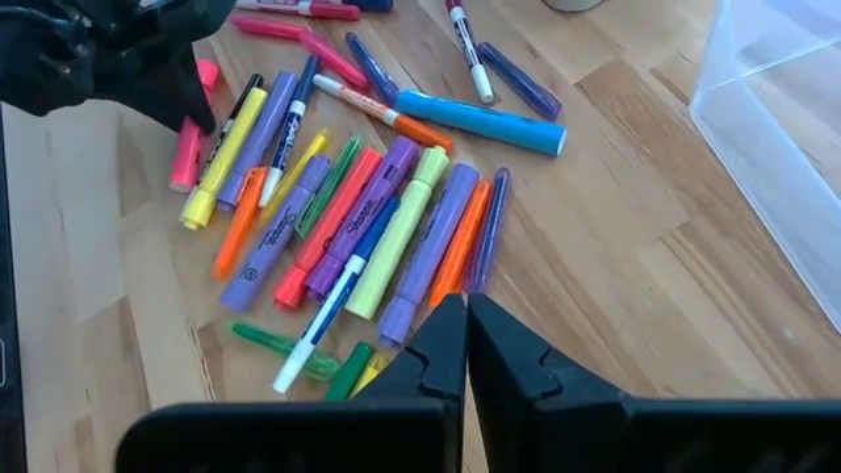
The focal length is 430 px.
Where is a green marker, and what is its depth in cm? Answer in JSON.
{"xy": [363, 302], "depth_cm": 25.2}
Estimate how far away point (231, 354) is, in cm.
27.6
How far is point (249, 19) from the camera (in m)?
0.385
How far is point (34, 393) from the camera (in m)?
0.299
